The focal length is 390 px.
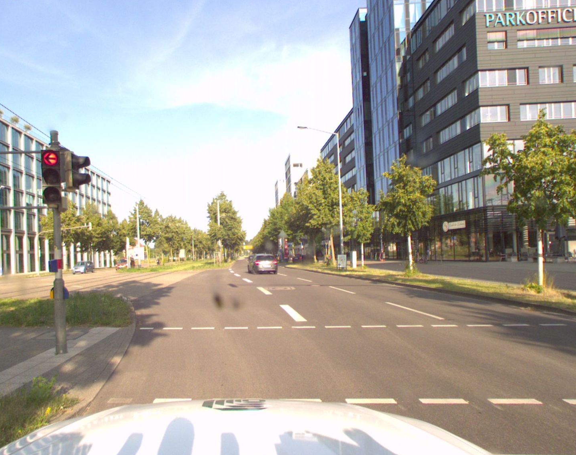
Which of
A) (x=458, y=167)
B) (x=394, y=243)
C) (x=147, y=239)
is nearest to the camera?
(x=458, y=167)

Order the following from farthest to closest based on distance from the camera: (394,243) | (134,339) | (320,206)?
(394,243) → (320,206) → (134,339)

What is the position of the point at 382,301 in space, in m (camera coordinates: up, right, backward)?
(-2.29, 2.85, -12.51)

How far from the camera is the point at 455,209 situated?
43.6 m

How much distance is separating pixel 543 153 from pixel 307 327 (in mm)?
9071

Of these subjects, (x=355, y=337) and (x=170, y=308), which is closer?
(x=355, y=337)

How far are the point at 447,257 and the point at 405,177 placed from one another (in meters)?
27.7

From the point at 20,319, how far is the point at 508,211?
14.0 metres

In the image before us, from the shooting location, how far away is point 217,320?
8.73 meters

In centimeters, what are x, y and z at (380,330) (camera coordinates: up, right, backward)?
(-198, 172, -770)

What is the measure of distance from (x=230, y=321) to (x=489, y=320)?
553cm

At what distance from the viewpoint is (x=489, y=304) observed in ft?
38.4

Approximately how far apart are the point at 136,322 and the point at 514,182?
39.5ft

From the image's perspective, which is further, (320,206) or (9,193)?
(9,193)

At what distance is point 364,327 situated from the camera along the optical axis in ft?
26.0

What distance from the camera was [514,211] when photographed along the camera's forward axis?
13.7 metres

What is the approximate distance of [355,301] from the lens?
40.1 ft

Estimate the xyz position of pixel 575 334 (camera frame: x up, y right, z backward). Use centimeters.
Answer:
(-189, 498, -760)

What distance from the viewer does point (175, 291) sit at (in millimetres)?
15721

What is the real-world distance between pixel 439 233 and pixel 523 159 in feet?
114

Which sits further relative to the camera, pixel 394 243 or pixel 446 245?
pixel 394 243

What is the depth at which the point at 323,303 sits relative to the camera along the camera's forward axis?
11.8 m

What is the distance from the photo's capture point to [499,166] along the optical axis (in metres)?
13.4
